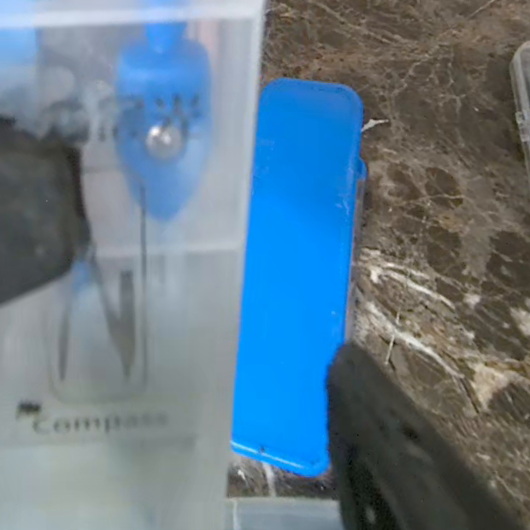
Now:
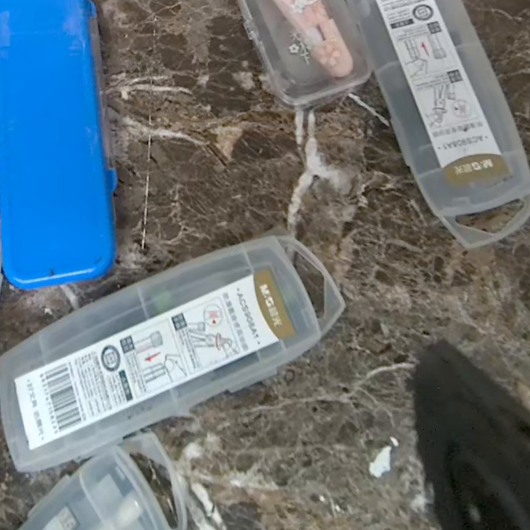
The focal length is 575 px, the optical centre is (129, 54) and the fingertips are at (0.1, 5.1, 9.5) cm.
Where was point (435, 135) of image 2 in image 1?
out of view
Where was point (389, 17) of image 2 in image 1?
out of view
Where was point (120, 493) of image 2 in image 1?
out of view
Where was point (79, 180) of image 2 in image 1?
[312, 363]
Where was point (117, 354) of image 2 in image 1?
out of view
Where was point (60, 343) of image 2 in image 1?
out of view
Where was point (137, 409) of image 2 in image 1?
out of view
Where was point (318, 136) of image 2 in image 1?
out of view
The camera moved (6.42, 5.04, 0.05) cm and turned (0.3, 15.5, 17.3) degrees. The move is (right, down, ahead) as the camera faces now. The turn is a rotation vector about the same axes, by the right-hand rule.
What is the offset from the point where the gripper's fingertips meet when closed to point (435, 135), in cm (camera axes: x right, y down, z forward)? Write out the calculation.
In image 1: out of view, so can't triangulate
Depth by eye ≈ 23.8 cm
Right of the camera ≈ 12.7 cm
Down from the camera ≈ 3.1 cm
Offset = (right, down, depth) − fingertips = (12.7, 3.1, 23.8) − (0.1, 5.1, 9.5) = (12.6, -2.0, 14.3) cm
If I closed now, would that point be between the fingertips? no
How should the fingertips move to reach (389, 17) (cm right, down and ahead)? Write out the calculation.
In image 1: out of view, so can't triangulate
Depth by eye ≈ 26.0 cm
Right of the camera ≈ 11.7 cm
Down from the camera ≈ -1.5 cm
Offset = (right, down, depth) − fingertips = (11.7, -1.5, 26.0) − (0.1, 5.1, 9.5) = (11.6, -6.6, 16.5) cm
If I closed now, would that point be between the fingertips? no
